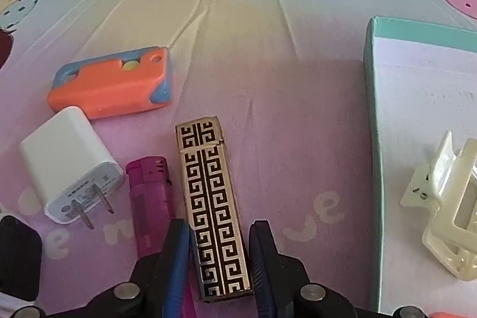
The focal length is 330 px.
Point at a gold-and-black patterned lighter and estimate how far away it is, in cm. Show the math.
Location: (212, 215)
Edges: (186, 213), (236, 205)
Size in pixels = √((236 - 186)² + (213 - 205)²) = 51 px
Actual size ≈ 2.0 cm
Distance = focal length · actual size / size in pixels = 330 · 2.0 / 51 = 12.9 cm
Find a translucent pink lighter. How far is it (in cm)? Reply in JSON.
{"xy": [149, 199], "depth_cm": 13.8}
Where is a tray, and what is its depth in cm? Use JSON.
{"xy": [376, 107], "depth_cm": 12.0}
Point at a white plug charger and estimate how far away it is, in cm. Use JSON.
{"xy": [70, 168], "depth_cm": 13.7}
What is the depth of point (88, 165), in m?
0.138
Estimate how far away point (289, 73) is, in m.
0.175
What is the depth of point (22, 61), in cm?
21.8
